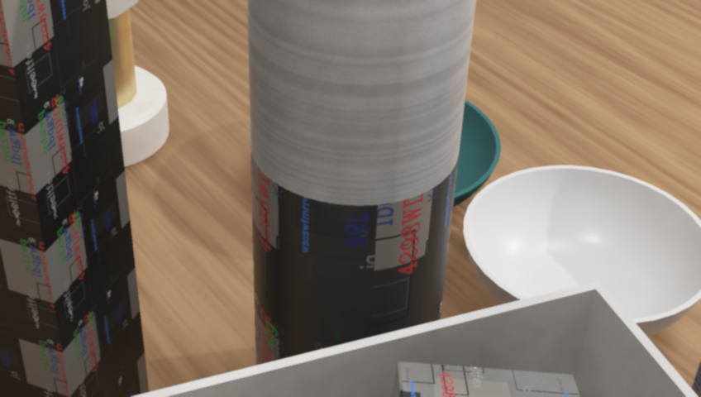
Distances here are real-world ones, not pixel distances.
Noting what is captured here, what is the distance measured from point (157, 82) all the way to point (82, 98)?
31.8cm

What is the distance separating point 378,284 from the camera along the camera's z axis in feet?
1.480

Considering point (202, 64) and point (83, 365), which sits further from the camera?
point (202, 64)

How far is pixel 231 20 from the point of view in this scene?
876 millimetres

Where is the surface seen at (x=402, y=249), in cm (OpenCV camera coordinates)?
(2.1, 2.1, 44.4)

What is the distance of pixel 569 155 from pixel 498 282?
204mm

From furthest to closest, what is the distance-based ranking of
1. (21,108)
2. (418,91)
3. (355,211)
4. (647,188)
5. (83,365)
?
(647,188) > (83,365) > (355,211) > (418,91) > (21,108)

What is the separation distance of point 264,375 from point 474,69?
1.548ft

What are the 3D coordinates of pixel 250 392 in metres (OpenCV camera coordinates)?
(-0.037, 0.072, 0.403)

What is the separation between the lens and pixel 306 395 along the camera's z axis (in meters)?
0.416

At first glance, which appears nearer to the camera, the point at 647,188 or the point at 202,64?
the point at 647,188

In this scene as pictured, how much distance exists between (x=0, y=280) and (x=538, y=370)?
0.224 meters

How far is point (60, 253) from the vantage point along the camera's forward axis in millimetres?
425

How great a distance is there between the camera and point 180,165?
712 millimetres

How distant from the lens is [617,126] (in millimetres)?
767

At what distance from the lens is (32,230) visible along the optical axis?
409 mm

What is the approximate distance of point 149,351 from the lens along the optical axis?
1.884ft
